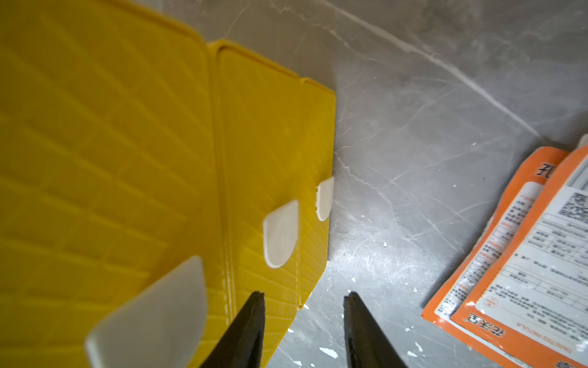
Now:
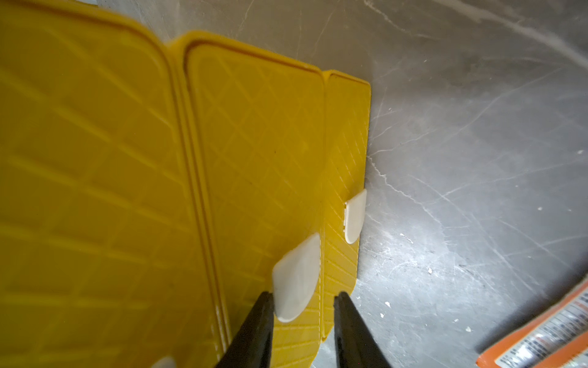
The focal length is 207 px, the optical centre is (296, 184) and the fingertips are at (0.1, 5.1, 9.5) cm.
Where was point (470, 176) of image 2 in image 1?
[409, 164]
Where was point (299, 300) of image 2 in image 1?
[282, 252]
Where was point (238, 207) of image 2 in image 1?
[240, 168]
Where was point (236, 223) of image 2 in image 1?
[239, 180]
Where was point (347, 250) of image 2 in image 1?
[318, 230]
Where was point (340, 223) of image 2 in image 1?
[313, 203]
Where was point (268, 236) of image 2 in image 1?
[260, 195]
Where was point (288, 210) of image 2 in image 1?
[274, 178]
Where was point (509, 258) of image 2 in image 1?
[439, 226]
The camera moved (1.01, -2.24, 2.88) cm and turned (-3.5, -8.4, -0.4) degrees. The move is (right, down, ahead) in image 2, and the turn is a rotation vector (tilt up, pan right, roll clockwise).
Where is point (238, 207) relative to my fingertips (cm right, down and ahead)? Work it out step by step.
Same point in image 1: (240, 168)
Lens distortion: small
Corrected for the turn = (240, 168) rotated by (3.5, 8.4, 0.4) degrees = (271, 156)
Disparity in y = 156 - 207 = -51 px
Pixels from centre = 156 - 184 = -28 px
Depth = (focal length * move down - pixels from centre * move ahead) / disparity = (207 * (-2.24) - (-28) * 2.88) / (-51) = (-463.68 - (-80.64)) / (-51) = -383.04 / (-51) = 7.5 cm
Right of the camera = (x - centre x) * depth / focal length = (238 - 296) * 7.5 / 207 = -2.1 cm
Down from the camera = (y - centre y) * depth / focal length = (207 - 184) * 7.5 / 207 = 0.8 cm
Offset = (right, down, depth) - fingertips = (-2.1, 0.8, 7.5) - (0.1, 5.1, 9.5) = (-2.2, -4.3, -2.0) cm
Is that point where the fingertips would close? no
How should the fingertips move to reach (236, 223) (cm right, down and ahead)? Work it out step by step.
Same point in image 1: (239, 180)
Lens distortion: small
Corrected for the turn = (239, 180) rotated by (3.5, 8.4, 0.4) degrees = (271, 167)
Disparity in y = 167 - 223 = -56 px
Pixels from centre = 167 - 184 = -17 px
Depth = (focal length * move down - pixels from centre * move ahead) / disparity = (207 * (-2.24) - (-17) * 2.88) / (-56) = (-463.68 - (-48.96)) / (-56) = -414.72 / (-56) = 7.4 cm
Right of the camera = (x - centre x) * depth / focal length = (236 - 296) * 7.4 / 207 = -2.1 cm
Down from the camera = (y - centre y) * depth / focal length = (223 - 184) * 7.4 / 207 = 1.4 cm
Offset = (right, down, depth) - fingertips = (-2.1, 1.4, 7.4) - (0.1, 5.1, 9.5) = (-2.2, -3.7, -2.1) cm
Is that point where the fingertips would close? no
